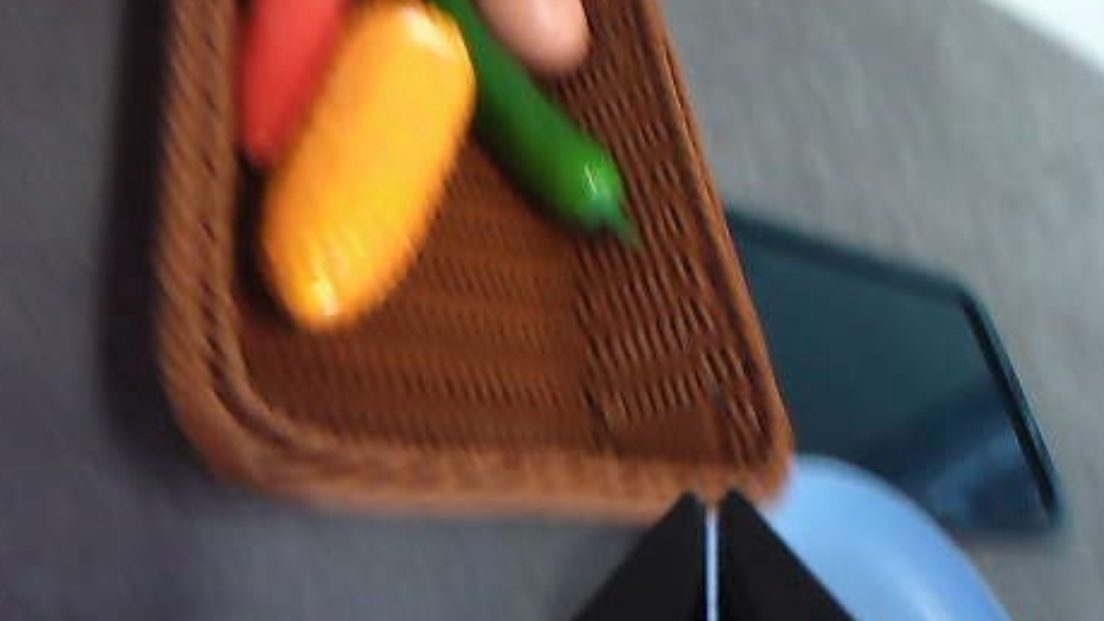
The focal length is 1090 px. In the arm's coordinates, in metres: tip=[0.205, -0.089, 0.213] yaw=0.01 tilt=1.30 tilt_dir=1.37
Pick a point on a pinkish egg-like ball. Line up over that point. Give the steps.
Pinkish egg-like ball: pixel (532, 3)
Where the gripper would land: below the image
Gap right in the image ~ 0.004 m
Gap up in the image ~ 0.335 m
Image right, in the arm's axes = (cos(yaw), sin(yaw)) = (cos(0.01), sin(0.01)) = (1.000, 0.010)
Image up, in the arm's axes = (-sin(yaw), cos(yaw)) = (-0.010, 1.000)
Move = gap right * image right + gap up * image up = 0.004 * (1.000, 0.010) + 0.335 * (-0.010, 1.000) = (0.001, 0.335) m
Target = tip + move = (0.205, -0.089) + (0.001, 0.335) = (0.206, 0.246) m
Distance to move = sqrt(0.001**2 + 0.335**2) = 0.335 m
Lined up before moving (within 0.02 m)? 0.335 >= 0.02, so no
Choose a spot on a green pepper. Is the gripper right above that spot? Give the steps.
Green pepper: pixel (518, 111)
Where the gripper would land: below the image
Gap right in the image ~ 0.015 m
Gap up in the image ~ 0.280 m
Image right, in the arm's axes = (cos(yaw), sin(yaw)) = (cos(0.01), sin(0.01)) = (1.000, 0.010)
Image up, in the arm's axes = (-sin(yaw), cos(yaw)) = (-0.010, 1.000)
Move = gap right * image right + gap up * image up = 0.015 * (1.000, 0.010) + 0.280 * (-0.010, 1.000) = (0.012, 0.280) m
Target = tip + move = (0.205, -0.089) + (0.012, 0.280) = (0.217, 0.191) m
Distance to move = sqrt(0.012**2 + 0.280**2) = 0.280 m
Lined up (within 0.02 m)? 0.280 >= 0.02, so no
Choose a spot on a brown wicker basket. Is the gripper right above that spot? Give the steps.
Brown wicker basket: pixel (648, 403)
Where the gripper would land: below the image
Gap right in the image ~ 0.093 m
Gap up in the image ~ 0.186 m
Image right, in the arm's axes = (cos(yaw), sin(yaw)) = (cos(0.01), sin(0.01)) = (1.000, 0.010)
Image up, in the arm's axes = (-sin(yaw), cos(yaw)) = (-0.010, 1.000)
Move = gap right * image right + gap up * image up = 0.093 * (1.000, 0.010) + 0.186 * (-0.010, 1.000) = (0.091, 0.187) m
Target = tip + move = (0.205, -0.089) + (0.091, 0.187) = (0.296, 0.098) m
Distance to move = sqrt(0.091**2 + 0.187**2) = 0.208 m
Lined up (within 0.02 m)? 0.208 >= 0.02, so no
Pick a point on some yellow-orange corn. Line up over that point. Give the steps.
Yellow-orange corn: pixel (366, 162)
Where the gripper would land: below the image
Gap right in the image ~ -0.031 m
Gap up in the image ~ 0.189 m
Image right, in the arm's axes = (cos(yaw), sin(yaw)) = (cos(0.01), sin(0.01)) = (1.000, 0.010)
Image up, in the arm's axes = (-sin(yaw), cos(yaw)) = (-0.010, 1.000)
Move = gap right * image right + gap up * image up = -0.031 * (1.000, 0.010) + 0.189 * (-0.010, 1.000) = (-0.033, 0.189) m
Target = tip + move = (0.205, -0.089) + (-0.033, 0.189) = (0.172, 0.100) m
Distance to move = sqrt((-0.033)**2 + 0.189**2) = 0.192 m
Lined up before moving (within 0.02 m)? 0.192 >= 0.02, so no
